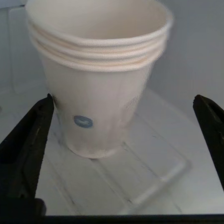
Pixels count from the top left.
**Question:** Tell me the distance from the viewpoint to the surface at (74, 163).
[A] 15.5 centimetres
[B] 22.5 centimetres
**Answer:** [A] 15.5 centimetres

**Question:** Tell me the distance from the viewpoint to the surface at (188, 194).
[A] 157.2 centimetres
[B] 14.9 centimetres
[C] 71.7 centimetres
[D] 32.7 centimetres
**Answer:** [B] 14.9 centimetres

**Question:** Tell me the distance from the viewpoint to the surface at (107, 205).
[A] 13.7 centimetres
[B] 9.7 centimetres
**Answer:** [A] 13.7 centimetres

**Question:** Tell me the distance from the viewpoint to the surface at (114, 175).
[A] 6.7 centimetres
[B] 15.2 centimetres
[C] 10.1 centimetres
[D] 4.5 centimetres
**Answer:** [B] 15.2 centimetres

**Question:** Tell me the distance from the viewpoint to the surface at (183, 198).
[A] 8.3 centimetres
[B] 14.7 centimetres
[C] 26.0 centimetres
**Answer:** [B] 14.7 centimetres

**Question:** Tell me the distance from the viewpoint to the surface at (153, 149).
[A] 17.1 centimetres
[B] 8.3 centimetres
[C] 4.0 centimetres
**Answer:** [A] 17.1 centimetres

